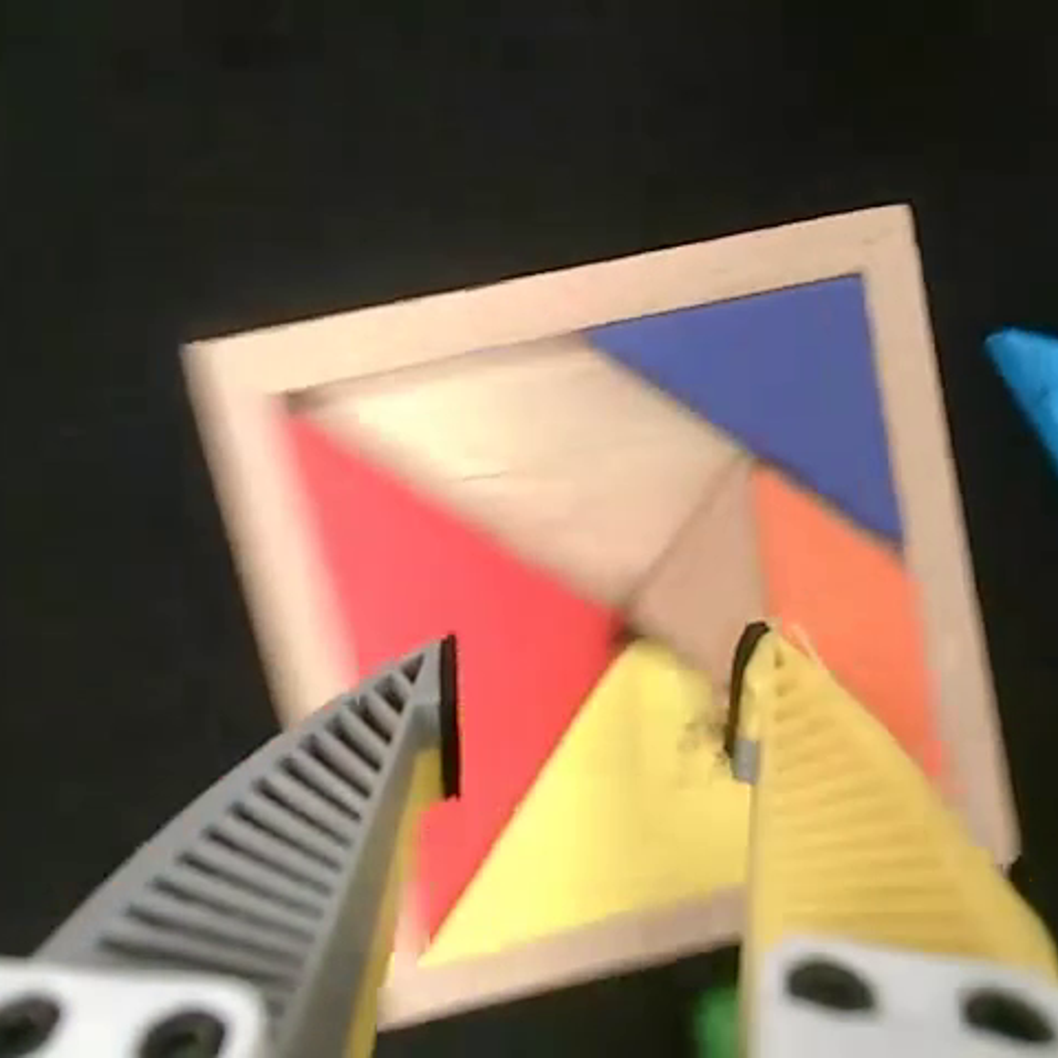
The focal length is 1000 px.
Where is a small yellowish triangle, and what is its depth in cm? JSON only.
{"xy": [631, 821], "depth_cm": 18.2}
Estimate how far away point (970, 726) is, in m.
0.184
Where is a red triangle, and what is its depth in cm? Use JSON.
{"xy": [419, 578], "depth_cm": 17.4}
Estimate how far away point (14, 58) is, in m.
0.165
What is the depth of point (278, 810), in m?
0.095
